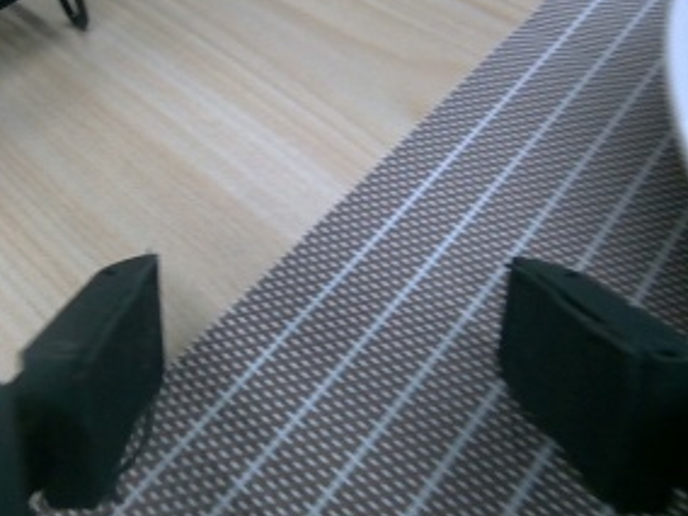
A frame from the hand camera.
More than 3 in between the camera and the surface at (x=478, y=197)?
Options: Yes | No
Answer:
Yes
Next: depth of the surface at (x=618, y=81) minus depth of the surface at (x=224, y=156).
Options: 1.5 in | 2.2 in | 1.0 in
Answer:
1.0 in
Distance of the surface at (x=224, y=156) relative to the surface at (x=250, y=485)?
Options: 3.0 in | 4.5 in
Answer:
3.0 in
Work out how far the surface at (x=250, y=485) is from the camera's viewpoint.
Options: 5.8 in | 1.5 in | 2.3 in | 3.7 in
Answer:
3.7 in
